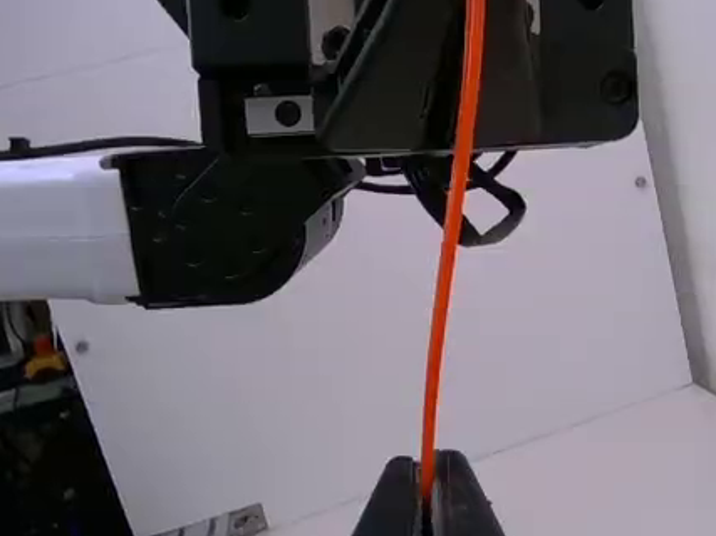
pixel (423,339) depth estimate:
84.8 centimetres
pixel (274,173) observed depth:
22.2 centimetres
pixel (118,307) range from camera:
80.6 centimetres
pixel (591,20) camera depth:
14.6 centimetres
